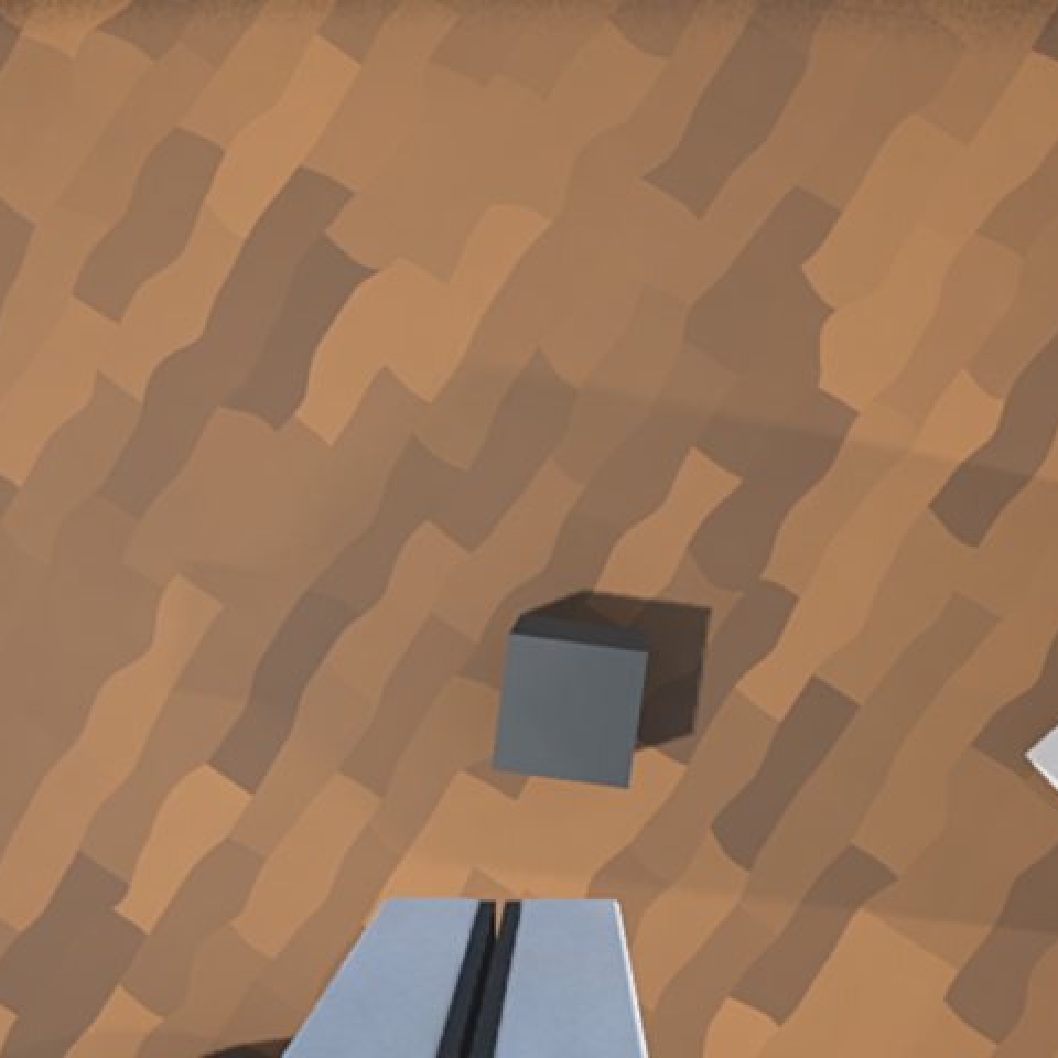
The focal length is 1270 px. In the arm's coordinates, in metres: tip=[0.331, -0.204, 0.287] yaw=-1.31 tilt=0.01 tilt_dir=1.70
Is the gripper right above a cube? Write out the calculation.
Cube: at (569, 702)
Where the gripper would land: (592, 585)
Offset right in the picture ≈ -0.005 m
Offset up in the picture ≈ -0.029 m
Picture right, in the arm's axes = (cos(yaw), sin(yaw)) = (cos(-1.31), sin(-1.31)) = (0.258, -0.966)
Picture up, in the arm's axes = (-sin(yaw), cos(yaw)) = (0.966, 0.258)
Move = offset right * picture right + offset up * picture up = -0.005 * (0.258, -0.966) + (-0.029) * (0.966, 0.258) = (-0.029, -0.003) m
New position = tip + move = (0.331, -0.204) + (-0.029, -0.003) = (0.302, -0.207) m
Distance to move = sqrt((-0.029)^2 + (-0.003)^2) = 0.029 m
Lined up (within 0.02 m)? 0.029 >= 0.02, so no
